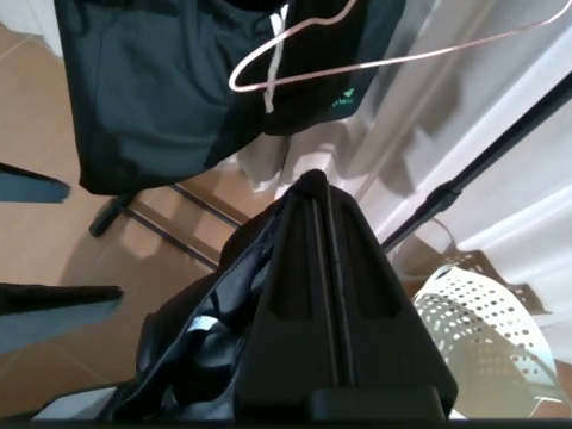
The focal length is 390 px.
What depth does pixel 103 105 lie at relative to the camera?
491mm

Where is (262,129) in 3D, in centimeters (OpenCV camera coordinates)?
(-3.9, -14.5, 66.2)

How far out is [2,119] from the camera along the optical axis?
53.61 inches

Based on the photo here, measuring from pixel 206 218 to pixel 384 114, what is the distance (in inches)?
29.15

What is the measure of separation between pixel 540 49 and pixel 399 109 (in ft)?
0.940

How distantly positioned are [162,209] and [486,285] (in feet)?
3.445

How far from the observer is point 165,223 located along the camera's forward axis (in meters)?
1.312

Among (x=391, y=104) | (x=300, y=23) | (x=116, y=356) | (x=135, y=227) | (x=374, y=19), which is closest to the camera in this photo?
(x=300, y=23)

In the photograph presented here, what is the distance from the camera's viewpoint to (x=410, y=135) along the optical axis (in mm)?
920

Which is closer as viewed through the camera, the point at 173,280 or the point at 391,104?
the point at 391,104

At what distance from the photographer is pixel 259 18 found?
42.1 centimetres

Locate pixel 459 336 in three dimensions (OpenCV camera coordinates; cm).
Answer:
(59.0, 41.6, 130.2)

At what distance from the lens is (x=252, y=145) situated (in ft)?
4.123

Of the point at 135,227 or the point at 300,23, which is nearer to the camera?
the point at 300,23

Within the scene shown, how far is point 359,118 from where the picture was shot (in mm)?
892

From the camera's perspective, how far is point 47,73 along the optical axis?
4.820 feet

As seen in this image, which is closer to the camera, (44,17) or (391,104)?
(391,104)

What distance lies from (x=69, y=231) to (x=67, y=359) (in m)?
0.394

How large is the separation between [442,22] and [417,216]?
12.78 inches

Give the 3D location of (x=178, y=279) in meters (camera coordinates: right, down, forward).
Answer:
(-0.346, 0.209, 1.247)

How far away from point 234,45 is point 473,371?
48.95 inches

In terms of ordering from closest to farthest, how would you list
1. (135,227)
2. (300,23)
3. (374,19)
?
(300,23) → (374,19) → (135,227)

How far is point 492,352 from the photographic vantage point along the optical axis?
3.900ft
